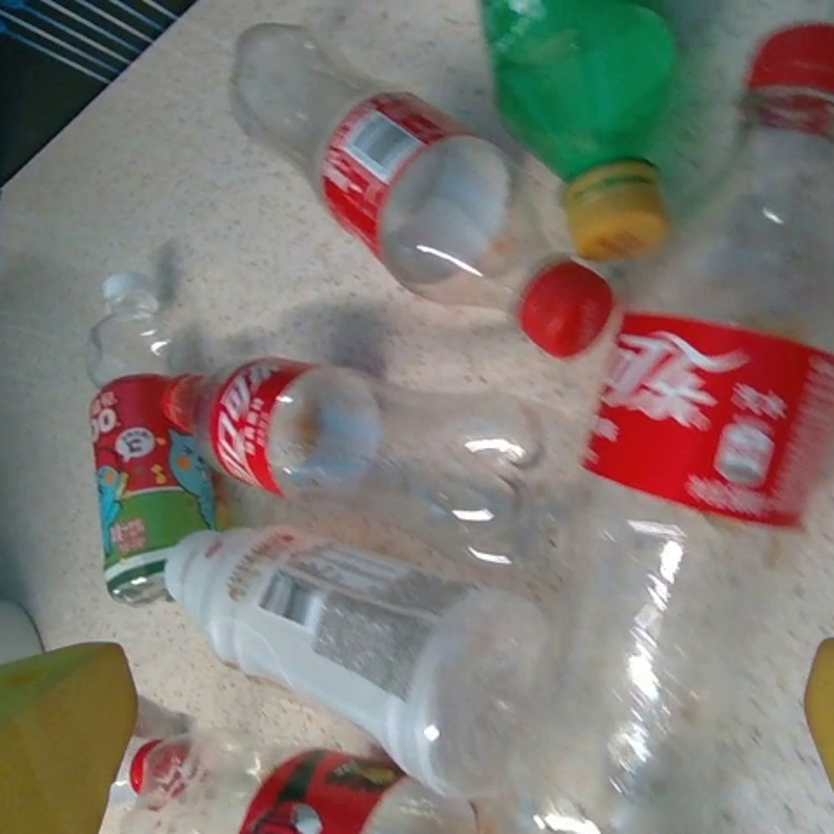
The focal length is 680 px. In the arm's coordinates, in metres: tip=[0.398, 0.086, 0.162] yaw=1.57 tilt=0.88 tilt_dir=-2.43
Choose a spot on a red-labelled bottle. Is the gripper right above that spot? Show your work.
Red-labelled bottle: pixel (708, 417)
Going straight down, the gripper lands at: (770, 596)
Gap right in the image ≈ 0.005 m, after correcting for the viewing angle (in raw pixels, the point is left of the landing spot)
Gap up in the image ≈ 0.047 m
Image right, in the arm's axes = (cos(yaw), sin(yaw)) = (cos(1.57), sin(1.57)) = (0.001, 1.000)
Image up, in the arm's axes = (-sin(yaw), cos(yaw)) = (-1.000, 0.001)
Move = gap right × image right + gap up × image up = 0.005 × (0.001, 1.000) + 0.047 × (-1.000, 0.001) = (-0.047, 0.005) m
New position = tip + move = (0.398, 0.086) + (-0.047, 0.005) = (0.351, 0.091) m
Distance to move = √((-0.047)² + 0.005²) = 0.047 m
Lined up (within 0.02 m)? 0.047 ≥ 0.02, so no
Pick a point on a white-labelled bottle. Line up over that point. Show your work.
White-labelled bottle: pixel (351, 643)
Going straight down, the gripper lands at: (770, 596)
Gap right in the image ≈ -0.120 m
Gap up in the image ≈ -0.016 m
Image right, in the arm's axes = (cos(yaw), sin(yaw)) = (cos(1.57), sin(1.57)) = (0.001, 1.000)
Image up, in the arm's axes = (-sin(yaw), cos(yaw)) = (-1.000, 0.001)
Move = gap right × image right + gap up × image up = -0.120 × (0.001, 1.000) + (-0.016) × (-1.000, 0.001) = (0.016, -0.120) m
New position = tip + move = (0.398, 0.086) + (0.016, -0.120) = (0.414, -0.034) m
Distance to move = √(0.016² + (-0.120)²) = 0.121 m
Lined up already (within 0.02 m)? 0.121 ≥ 0.02, so no
